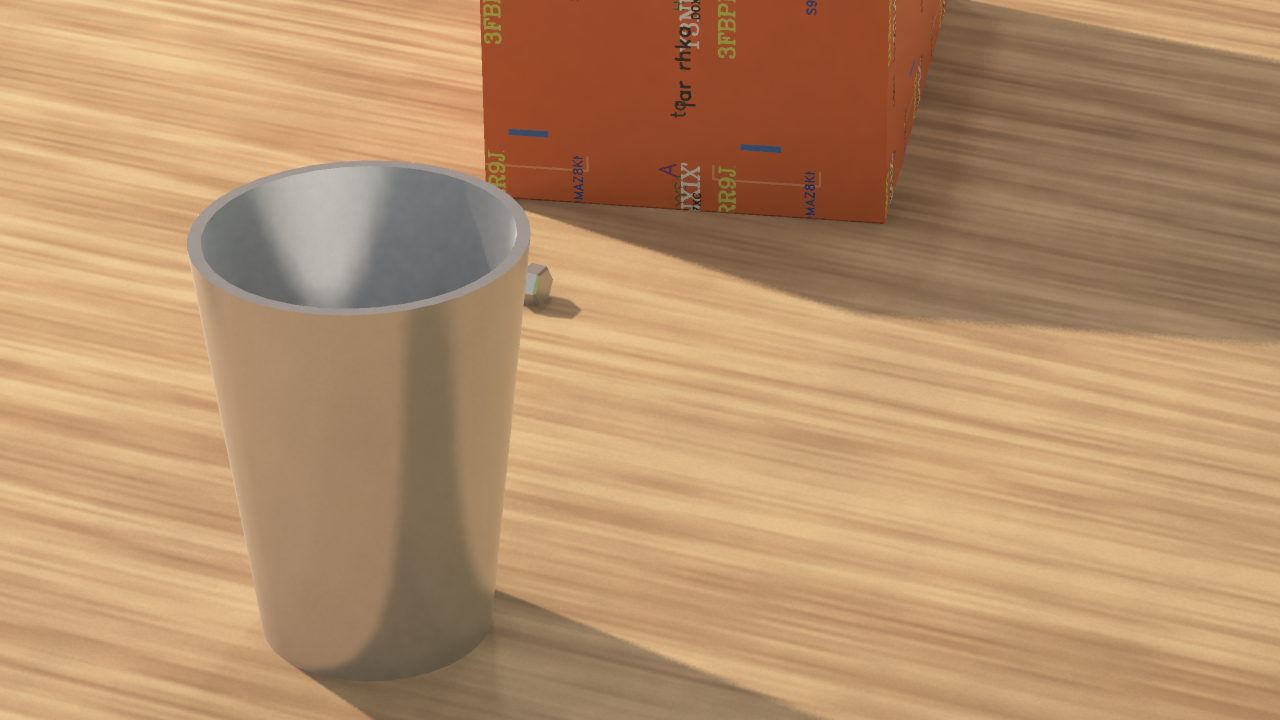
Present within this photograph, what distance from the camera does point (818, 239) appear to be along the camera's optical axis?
3.723ft

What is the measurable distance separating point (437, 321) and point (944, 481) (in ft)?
0.572

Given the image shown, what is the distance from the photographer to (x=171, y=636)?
963 mm

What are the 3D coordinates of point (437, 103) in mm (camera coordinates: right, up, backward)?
(-58, 73, -1213)

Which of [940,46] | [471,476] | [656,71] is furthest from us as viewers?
[940,46]

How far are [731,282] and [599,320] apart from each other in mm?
40

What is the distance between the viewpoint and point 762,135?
1.135 meters

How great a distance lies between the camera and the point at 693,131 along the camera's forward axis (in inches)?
44.81

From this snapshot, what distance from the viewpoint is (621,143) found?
1.144 metres

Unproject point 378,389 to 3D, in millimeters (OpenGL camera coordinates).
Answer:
(-55, -6, -900)

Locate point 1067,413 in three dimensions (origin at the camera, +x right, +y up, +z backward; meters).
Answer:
(0.106, -0.013, -1.049)

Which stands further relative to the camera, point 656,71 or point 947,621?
point 656,71

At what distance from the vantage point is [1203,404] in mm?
1053

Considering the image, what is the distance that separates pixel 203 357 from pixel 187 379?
12 millimetres

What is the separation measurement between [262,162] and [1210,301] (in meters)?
0.268

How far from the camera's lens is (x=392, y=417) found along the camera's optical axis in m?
0.905

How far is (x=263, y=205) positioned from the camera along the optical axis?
0.946m

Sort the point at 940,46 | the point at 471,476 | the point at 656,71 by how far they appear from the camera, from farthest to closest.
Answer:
the point at 940,46 > the point at 656,71 > the point at 471,476

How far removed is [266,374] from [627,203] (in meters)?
0.263

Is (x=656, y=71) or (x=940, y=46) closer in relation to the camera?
(x=656, y=71)

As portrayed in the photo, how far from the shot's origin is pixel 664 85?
113.3cm

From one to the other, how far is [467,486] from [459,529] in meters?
0.011
